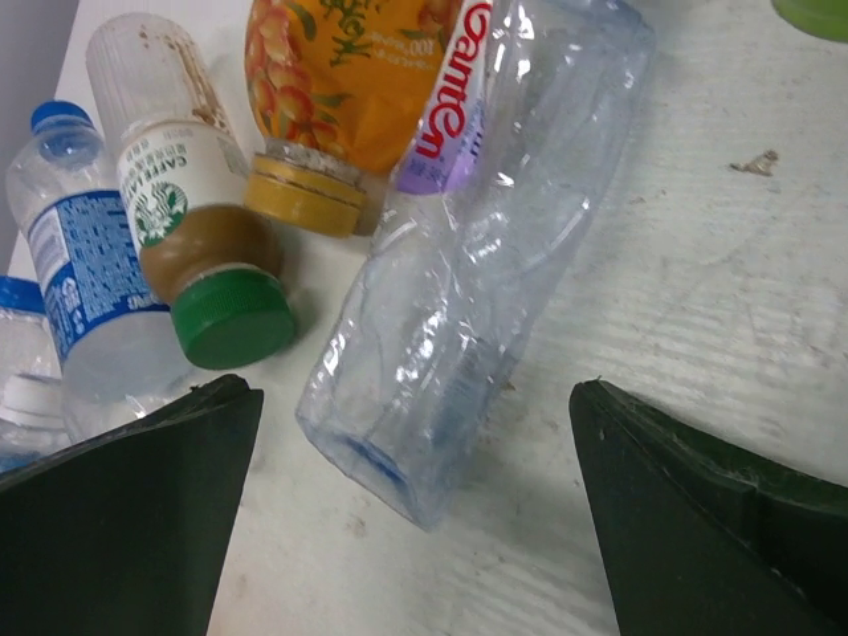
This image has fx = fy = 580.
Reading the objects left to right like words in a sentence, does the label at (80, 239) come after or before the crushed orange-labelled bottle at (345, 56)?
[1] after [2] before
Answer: 2
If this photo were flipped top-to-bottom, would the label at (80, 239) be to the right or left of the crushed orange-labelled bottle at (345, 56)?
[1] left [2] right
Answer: 1
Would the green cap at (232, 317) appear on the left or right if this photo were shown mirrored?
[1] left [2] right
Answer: 2
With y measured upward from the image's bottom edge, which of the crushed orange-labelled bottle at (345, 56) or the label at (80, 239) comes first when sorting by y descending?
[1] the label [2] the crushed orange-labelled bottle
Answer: 2
